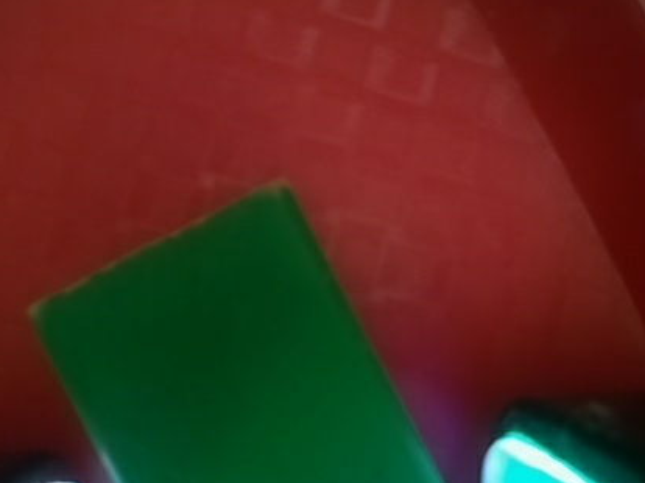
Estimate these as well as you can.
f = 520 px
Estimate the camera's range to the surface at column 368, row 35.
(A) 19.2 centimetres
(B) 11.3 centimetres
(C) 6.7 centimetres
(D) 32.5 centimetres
(C) 6.7 centimetres

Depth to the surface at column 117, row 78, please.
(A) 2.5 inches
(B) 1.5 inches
(A) 2.5 inches

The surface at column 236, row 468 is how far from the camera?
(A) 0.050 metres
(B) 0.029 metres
(A) 0.050 metres

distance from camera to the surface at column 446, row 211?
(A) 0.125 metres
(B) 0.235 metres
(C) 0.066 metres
(C) 0.066 metres

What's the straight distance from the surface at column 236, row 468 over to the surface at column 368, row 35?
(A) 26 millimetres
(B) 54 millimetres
(B) 54 millimetres

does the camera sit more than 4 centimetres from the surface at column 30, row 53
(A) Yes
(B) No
(A) Yes

